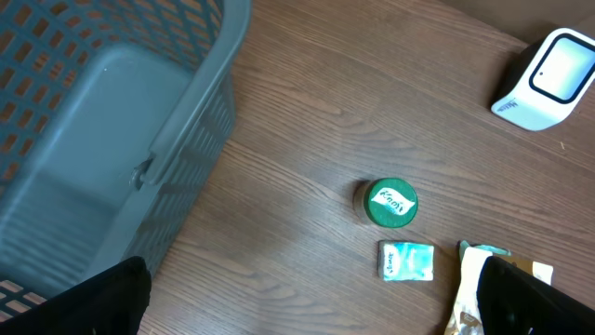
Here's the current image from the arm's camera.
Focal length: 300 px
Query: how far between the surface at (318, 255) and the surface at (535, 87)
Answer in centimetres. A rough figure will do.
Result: Approximately 40 centimetres.
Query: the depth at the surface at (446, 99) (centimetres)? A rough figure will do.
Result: Approximately 50 centimetres.
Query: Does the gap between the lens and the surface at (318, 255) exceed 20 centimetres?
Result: Yep.
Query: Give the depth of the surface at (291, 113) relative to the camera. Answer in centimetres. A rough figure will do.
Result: Approximately 48 centimetres.
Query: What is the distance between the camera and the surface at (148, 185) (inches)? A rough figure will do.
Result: Approximately 8 inches.
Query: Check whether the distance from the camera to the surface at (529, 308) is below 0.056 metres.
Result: Nope.
